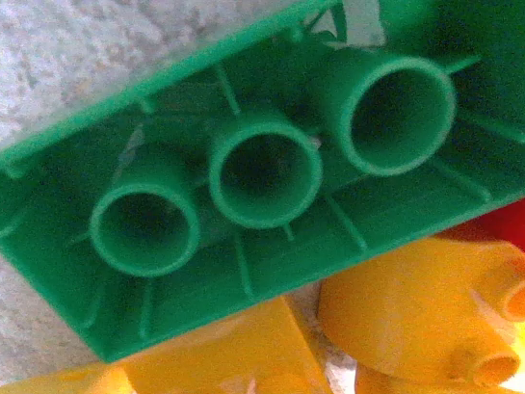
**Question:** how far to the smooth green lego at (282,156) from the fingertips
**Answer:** 0.060 m

